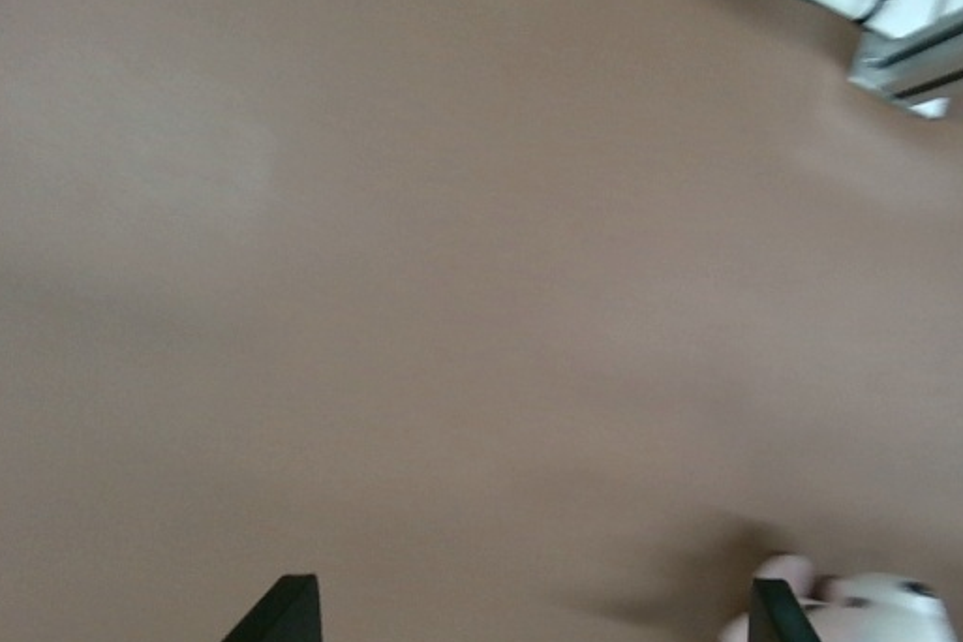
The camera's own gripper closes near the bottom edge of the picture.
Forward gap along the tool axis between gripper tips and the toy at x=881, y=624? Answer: ~27.6 cm
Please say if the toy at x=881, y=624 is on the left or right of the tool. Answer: right
